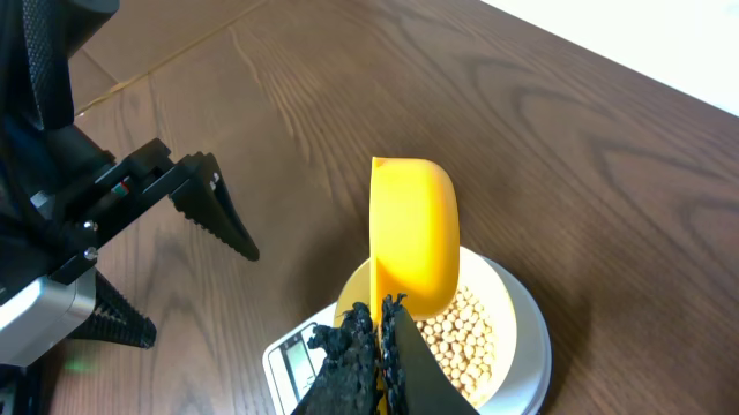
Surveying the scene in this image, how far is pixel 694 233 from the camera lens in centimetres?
29.5

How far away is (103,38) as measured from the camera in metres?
0.708

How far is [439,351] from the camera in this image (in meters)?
0.254

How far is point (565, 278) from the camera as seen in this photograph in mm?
306

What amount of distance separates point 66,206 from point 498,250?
0.311m

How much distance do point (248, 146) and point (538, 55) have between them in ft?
1.307

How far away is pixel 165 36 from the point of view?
2.465ft

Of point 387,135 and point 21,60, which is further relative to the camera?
point 387,135

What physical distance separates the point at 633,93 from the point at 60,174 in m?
0.487

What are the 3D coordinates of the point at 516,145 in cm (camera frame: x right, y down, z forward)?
(15.9, -6.3, 39.3)

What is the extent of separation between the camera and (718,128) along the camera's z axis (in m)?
0.337

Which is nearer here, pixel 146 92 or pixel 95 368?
pixel 95 368

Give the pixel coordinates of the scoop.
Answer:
(412, 235)

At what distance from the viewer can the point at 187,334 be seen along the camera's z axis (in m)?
0.388

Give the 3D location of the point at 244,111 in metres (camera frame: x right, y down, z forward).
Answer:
(-0.191, -0.148, 0.586)

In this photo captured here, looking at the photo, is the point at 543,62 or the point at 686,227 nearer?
the point at 686,227

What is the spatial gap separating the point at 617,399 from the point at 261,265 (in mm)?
331

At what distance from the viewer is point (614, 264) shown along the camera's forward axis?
0.300m
